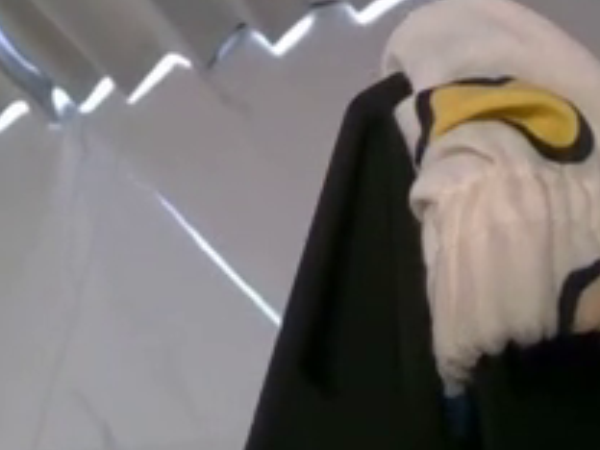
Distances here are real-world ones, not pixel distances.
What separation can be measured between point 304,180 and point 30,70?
2.398ft

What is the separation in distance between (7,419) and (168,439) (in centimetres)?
34.2

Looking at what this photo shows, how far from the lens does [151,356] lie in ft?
5.265

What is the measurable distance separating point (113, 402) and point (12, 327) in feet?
1.031

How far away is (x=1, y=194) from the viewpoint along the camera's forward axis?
2010 millimetres

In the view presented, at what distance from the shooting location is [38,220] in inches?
75.35

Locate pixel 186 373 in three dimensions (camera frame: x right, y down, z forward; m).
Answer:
(-0.181, 0.236, 1.556)

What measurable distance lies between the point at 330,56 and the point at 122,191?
0.485 m

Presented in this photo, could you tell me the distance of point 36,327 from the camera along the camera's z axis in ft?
5.761

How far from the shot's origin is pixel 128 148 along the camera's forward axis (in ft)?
6.291

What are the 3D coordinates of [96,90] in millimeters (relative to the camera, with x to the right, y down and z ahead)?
(-439, -294, 2040)

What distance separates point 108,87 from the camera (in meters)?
2.032

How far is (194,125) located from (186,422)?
0.623 meters

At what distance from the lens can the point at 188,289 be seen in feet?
5.412

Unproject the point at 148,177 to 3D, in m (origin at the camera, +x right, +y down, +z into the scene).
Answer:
(-0.292, -0.096, 1.844)

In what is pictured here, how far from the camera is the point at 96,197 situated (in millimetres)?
1879

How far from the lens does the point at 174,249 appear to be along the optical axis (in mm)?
1715
